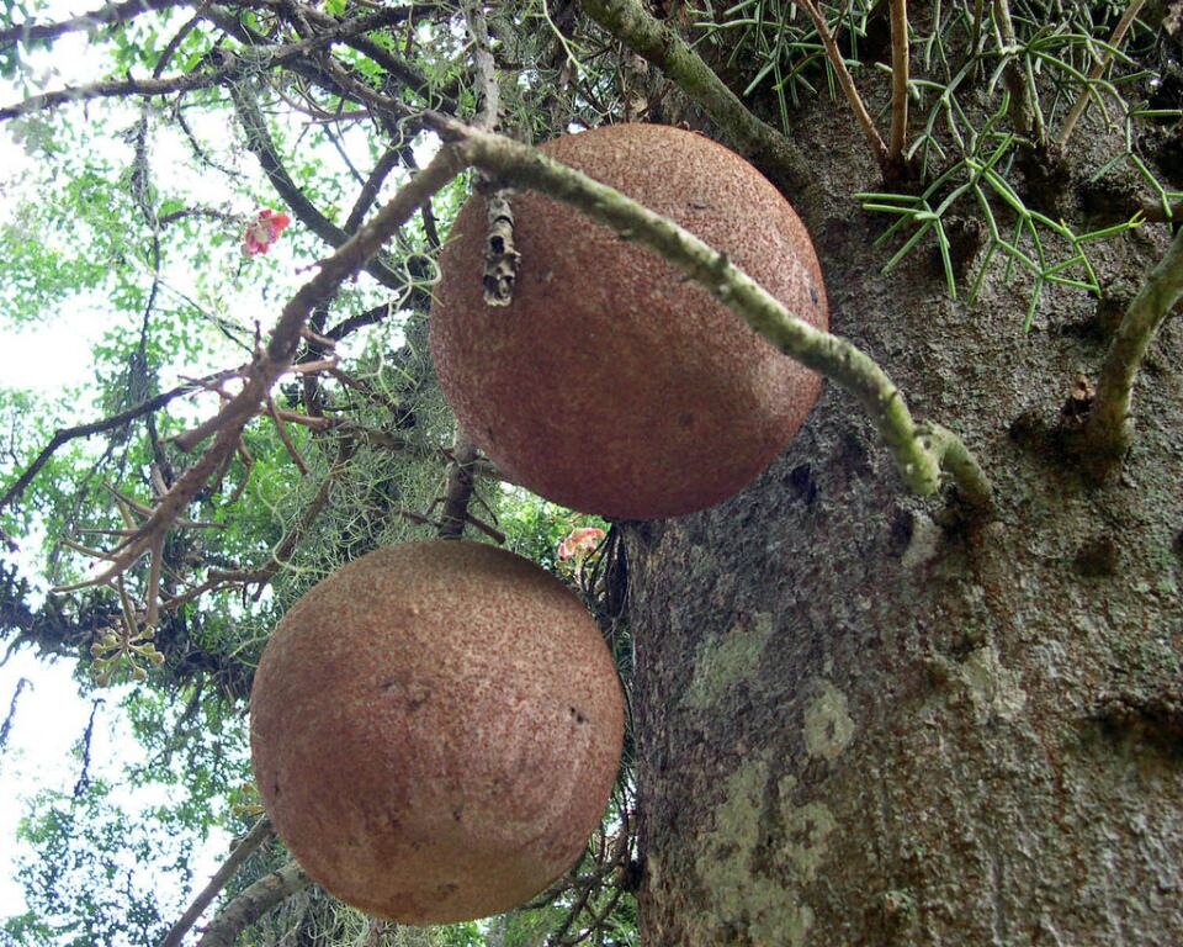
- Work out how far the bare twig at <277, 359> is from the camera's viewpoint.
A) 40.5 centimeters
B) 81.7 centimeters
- B) 81.7 centimeters
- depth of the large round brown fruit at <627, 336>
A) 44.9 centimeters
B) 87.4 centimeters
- B) 87.4 centimeters
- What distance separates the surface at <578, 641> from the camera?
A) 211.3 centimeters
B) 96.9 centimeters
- B) 96.9 centimeters
